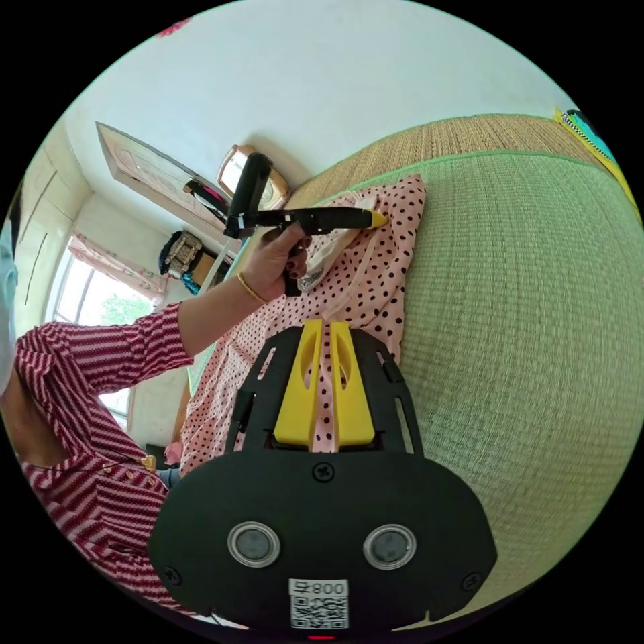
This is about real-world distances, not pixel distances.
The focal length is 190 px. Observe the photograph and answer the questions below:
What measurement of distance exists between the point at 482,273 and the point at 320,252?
0.28 m

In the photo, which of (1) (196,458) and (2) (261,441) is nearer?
(2) (261,441)

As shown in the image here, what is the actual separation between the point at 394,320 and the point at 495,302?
11.3 centimetres

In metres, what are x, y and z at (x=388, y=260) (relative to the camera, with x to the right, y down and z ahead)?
(0.086, -0.095, 0.245)

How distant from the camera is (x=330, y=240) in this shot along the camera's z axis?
365 millimetres

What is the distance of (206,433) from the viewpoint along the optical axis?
1.202ft

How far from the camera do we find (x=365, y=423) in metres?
0.07

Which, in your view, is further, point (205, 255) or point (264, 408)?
point (205, 255)

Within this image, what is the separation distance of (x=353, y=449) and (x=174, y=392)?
3886 mm

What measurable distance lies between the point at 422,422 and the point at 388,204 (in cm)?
31.5

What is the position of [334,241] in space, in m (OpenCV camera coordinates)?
(0.016, -0.167, 0.340)

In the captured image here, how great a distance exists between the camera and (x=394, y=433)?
0.06 m

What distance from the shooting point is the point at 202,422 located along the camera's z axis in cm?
41.9

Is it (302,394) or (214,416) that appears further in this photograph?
(214,416)

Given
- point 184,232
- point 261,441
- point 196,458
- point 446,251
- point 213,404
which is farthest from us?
point 184,232

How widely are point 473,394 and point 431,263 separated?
6.22 inches

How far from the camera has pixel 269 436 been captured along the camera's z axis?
6.1 cm

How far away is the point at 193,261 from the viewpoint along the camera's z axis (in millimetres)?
1915

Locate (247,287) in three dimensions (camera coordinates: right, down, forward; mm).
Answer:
(-110, -58, 248)

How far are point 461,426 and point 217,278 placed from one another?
254.7 cm

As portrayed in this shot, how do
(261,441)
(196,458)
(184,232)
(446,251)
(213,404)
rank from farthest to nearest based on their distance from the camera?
(184,232)
(213,404)
(196,458)
(446,251)
(261,441)

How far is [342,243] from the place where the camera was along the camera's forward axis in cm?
31.3

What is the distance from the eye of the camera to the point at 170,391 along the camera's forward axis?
256.6 cm
